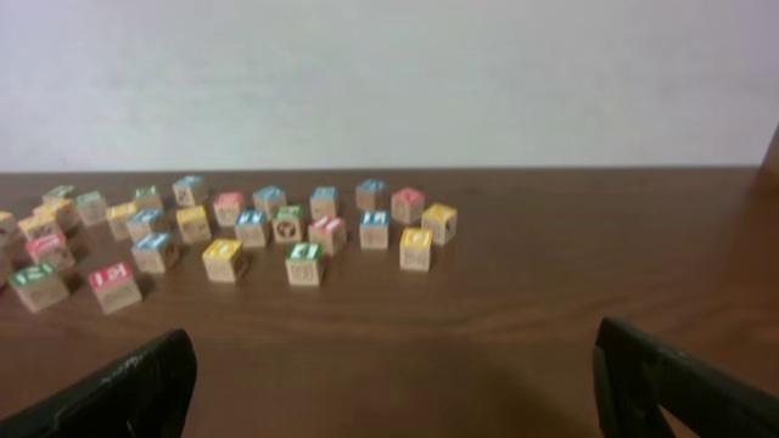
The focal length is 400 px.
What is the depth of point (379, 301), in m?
0.361
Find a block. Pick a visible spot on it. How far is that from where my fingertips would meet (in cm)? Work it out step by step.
Where the fingertips would meet: pixel (384, 362), depth ≈ 9.5 cm
Block: pixel (112, 281), depth ≈ 34.6 cm
Forward = object depth - fingertip depth = 34.6 - 9.5 = 25.1 cm
Right of the fingertips ≈ -24.1 cm
Down from the fingertips ≈ 2.2 cm
Distance = √(forward² + right² + down²) = √(25.1² + (-24.1)² + 2.2²) = 34.9 cm
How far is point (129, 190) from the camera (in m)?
0.579
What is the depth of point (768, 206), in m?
0.498
